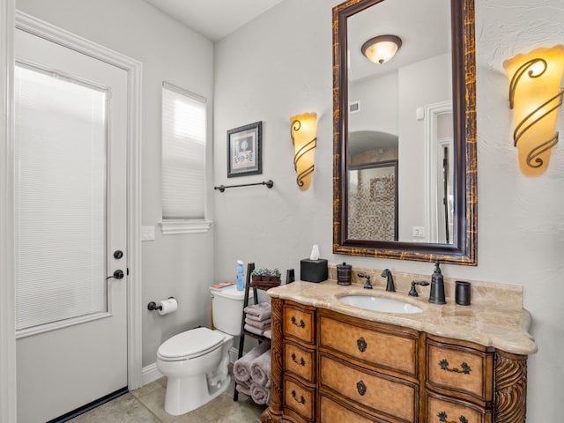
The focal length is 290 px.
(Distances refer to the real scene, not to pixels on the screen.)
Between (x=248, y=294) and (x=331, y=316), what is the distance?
1009 millimetres

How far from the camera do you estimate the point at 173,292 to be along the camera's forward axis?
245cm

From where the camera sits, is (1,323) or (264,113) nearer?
(1,323)

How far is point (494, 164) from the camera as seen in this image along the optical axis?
1.39 metres

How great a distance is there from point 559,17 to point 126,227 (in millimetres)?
2688

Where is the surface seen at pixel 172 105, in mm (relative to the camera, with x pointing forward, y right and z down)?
(2471, -927, -897)

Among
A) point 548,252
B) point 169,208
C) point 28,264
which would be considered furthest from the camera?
point 169,208

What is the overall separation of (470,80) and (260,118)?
146 centimetres

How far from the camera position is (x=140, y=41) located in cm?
225

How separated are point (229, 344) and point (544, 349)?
6.26 ft

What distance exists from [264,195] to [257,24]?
1418mm

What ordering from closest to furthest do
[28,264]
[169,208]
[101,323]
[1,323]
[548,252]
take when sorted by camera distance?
[1,323]
[548,252]
[28,264]
[101,323]
[169,208]

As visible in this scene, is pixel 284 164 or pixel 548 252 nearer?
pixel 548 252

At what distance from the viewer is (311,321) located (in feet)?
4.84

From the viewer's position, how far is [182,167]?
255 centimetres

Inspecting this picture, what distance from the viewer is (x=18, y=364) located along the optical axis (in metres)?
1.67

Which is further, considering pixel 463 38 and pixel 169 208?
pixel 169 208

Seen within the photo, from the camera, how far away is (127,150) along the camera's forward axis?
2.19m

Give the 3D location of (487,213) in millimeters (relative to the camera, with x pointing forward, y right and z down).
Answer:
(1408, 991, 11)

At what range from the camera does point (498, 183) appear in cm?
138

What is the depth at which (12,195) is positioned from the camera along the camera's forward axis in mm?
1014

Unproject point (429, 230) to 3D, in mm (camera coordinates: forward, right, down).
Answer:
(1562, 789, 101)

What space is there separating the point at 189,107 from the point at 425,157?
199cm
